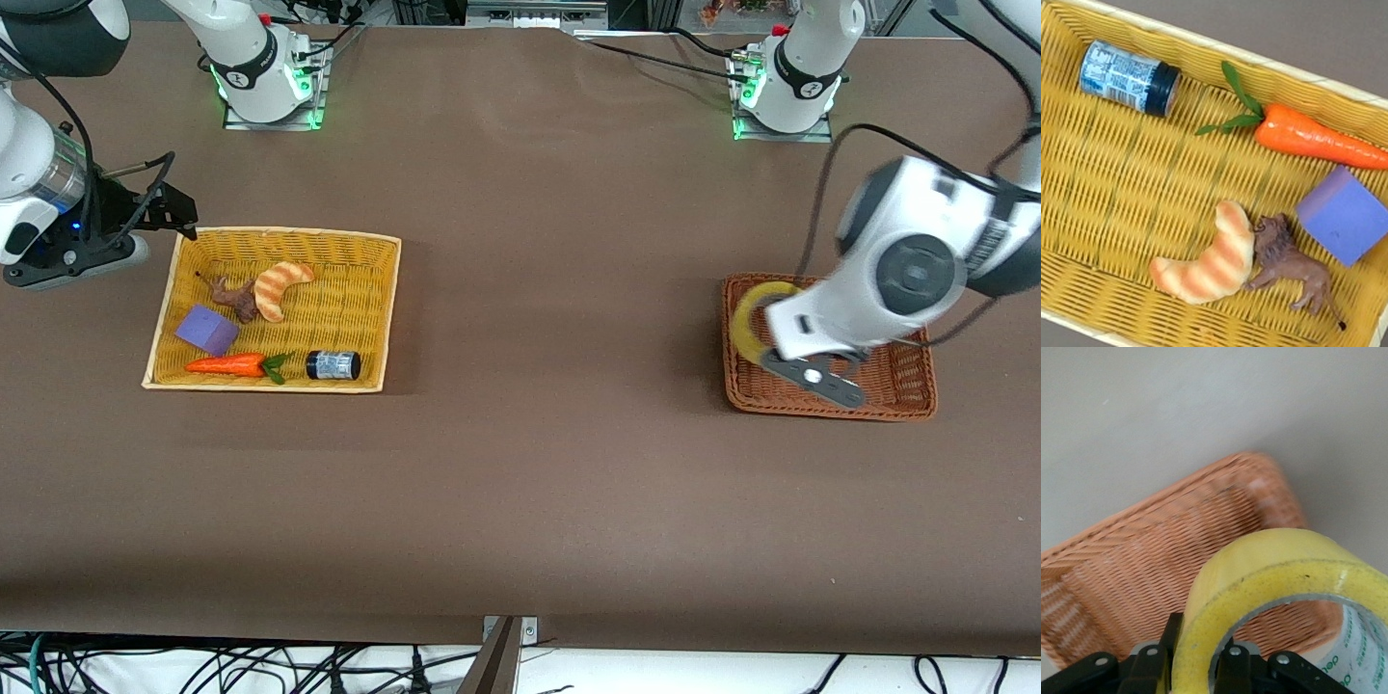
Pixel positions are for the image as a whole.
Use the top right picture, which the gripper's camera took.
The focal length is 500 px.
The jar seen at [1127, 77] is roughly 4.6 cm across.
From one end to the other, the jar seen at [1127, 77] is roughly 8.2 cm.
